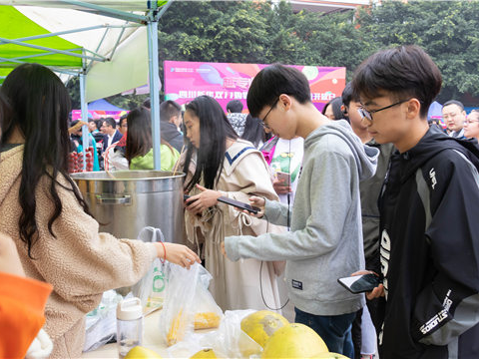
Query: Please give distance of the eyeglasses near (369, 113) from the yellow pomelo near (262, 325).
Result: 0.68 metres
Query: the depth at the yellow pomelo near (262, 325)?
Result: 1.45 metres
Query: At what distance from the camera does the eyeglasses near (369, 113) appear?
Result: 1.56 metres
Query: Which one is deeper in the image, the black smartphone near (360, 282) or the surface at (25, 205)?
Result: The black smartphone near (360, 282)
